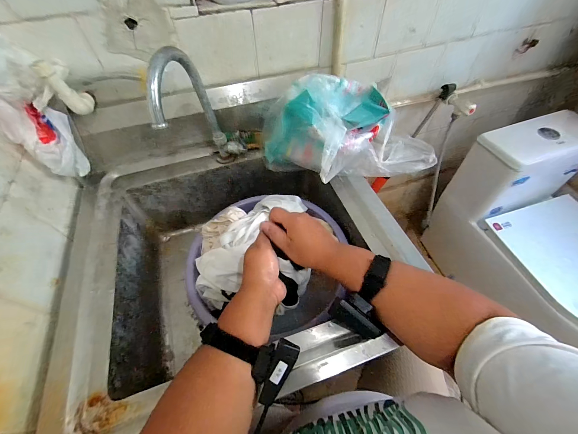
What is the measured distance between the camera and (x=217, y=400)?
0.27 meters

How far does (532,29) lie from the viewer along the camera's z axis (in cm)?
71.5

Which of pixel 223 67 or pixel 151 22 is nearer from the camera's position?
pixel 151 22

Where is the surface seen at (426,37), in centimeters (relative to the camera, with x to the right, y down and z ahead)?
(35.2, -45.8, 64.0)

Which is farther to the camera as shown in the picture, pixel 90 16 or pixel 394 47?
pixel 394 47

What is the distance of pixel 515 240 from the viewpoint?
1.02 metres

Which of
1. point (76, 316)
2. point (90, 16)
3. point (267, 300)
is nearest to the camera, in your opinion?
point (267, 300)

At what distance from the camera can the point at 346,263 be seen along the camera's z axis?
1.167ft

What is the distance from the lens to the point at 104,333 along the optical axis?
37.8 cm

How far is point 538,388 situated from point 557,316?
829mm

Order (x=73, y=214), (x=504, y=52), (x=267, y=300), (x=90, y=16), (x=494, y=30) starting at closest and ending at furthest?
(x=267, y=300) → (x=90, y=16) → (x=73, y=214) → (x=494, y=30) → (x=504, y=52)

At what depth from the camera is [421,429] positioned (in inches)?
10.45

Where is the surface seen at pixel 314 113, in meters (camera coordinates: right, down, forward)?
(0.043, -0.175, 0.425)

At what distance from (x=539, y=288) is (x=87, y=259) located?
1.18m

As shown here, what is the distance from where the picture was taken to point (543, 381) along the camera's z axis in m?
0.21

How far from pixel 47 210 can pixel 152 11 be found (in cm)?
40.1

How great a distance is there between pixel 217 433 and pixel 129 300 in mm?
302

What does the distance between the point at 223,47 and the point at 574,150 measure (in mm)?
1027

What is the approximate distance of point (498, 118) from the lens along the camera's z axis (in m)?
1.02

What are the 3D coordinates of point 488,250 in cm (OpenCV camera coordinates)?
(69.6, 11.7, 87.1)

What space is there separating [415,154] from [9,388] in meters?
0.75

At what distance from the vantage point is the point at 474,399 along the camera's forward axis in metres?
0.26

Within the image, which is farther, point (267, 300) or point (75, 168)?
point (75, 168)
